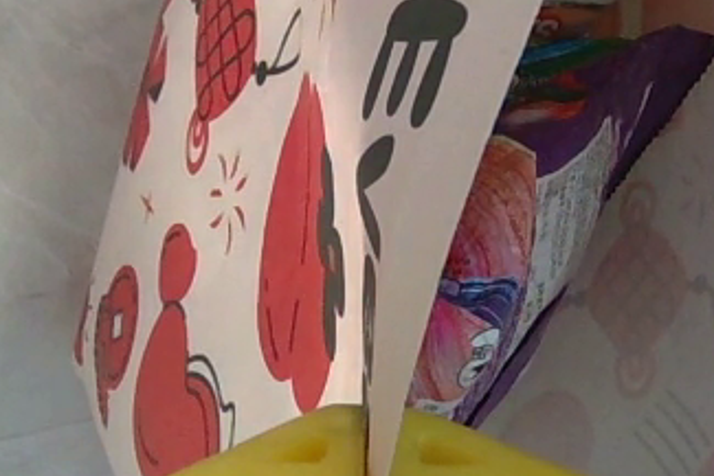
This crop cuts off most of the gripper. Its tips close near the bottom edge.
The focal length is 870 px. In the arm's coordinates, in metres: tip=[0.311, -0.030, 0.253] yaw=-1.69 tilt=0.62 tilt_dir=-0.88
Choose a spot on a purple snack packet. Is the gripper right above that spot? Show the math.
Purple snack packet: pixel (554, 194)
Where the gripper would land: (249, 357)
Error right in the picture ≈ 0.075 m
Error up in the picture ≈ 0.018 m
Picture right, in the arm's axes = (cos(yaw), sin(yaw)) = (cos(-1.69), sin(-1.69)) = (-0.119, -0.993)
Picture up, in the arm's axes = (-sin(yaw), cos(yaw)) = (0.993, -0.119)
Move = error right × picture right + error up × picture up = 0.075 × (-0.119, -0.993) + 0.018 × (0.993, -0.119) = (0.009, -0.077) m
New position = tip + move = (0.311, -0.030) + (0.009, -0.077) = (0.320, -0.107) m
Distance to move = √(0.009² + (-0.077)²) = 0.078 m
Lined up (within 0.02 m)? 0.078 ≥ 0.02, so no
